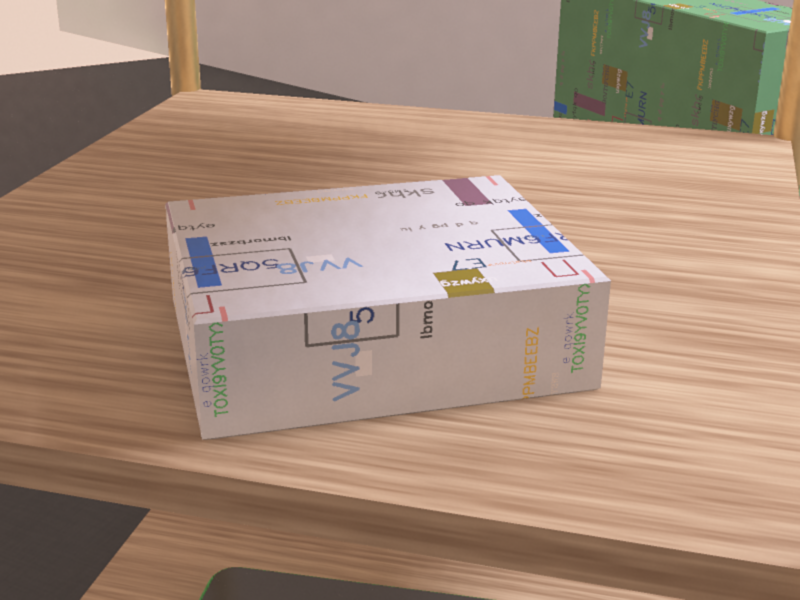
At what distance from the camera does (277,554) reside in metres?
0.51

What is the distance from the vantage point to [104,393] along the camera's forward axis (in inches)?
10.70

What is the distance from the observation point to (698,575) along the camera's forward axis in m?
0.22

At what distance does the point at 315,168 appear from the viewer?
0.42m

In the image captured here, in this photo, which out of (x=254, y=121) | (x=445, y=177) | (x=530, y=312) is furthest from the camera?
(x=254, y=121)

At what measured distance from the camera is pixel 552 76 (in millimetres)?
3890

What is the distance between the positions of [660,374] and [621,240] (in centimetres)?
8.8

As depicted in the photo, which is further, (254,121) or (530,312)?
(254,121)

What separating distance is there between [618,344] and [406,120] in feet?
0.69

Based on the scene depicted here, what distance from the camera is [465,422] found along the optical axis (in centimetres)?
26.1

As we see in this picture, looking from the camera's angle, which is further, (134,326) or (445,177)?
(445,177)

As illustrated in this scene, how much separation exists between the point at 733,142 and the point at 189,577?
0.29 m

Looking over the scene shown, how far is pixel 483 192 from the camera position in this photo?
0.31 metres

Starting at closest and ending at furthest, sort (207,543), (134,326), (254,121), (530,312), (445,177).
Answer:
1. (530,312)
2. (134,326)
3. (445,177)
4. (254,121)
5. (207,543)

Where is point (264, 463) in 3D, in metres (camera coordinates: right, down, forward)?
(-0.029, 0.035, 0.245)

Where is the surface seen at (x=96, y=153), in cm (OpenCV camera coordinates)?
(-11.5, -5.5, 43.7)

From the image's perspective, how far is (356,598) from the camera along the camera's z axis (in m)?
0.47

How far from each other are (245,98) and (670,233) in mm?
220

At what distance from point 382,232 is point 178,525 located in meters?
0.29

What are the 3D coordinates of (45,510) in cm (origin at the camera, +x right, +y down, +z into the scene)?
(-17.1, 10.2, 55.8)

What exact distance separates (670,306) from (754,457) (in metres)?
0.08

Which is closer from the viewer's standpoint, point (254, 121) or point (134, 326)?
point (134, 326)

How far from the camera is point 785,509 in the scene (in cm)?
23.2
